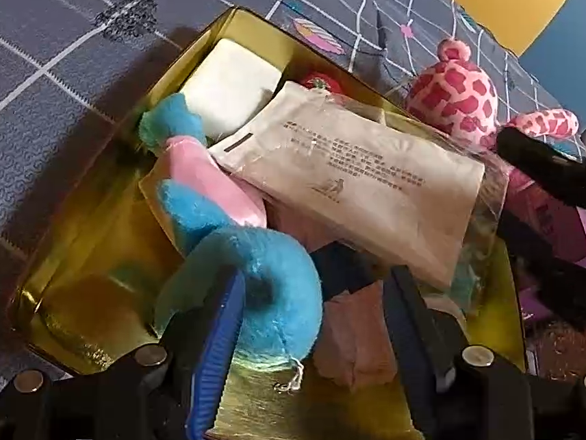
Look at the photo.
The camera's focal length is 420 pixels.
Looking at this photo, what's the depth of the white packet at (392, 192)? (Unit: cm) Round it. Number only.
24
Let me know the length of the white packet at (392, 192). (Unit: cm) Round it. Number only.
14
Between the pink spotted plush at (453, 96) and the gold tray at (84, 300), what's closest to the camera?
gold tray
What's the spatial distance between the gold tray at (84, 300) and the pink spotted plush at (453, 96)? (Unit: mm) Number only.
335
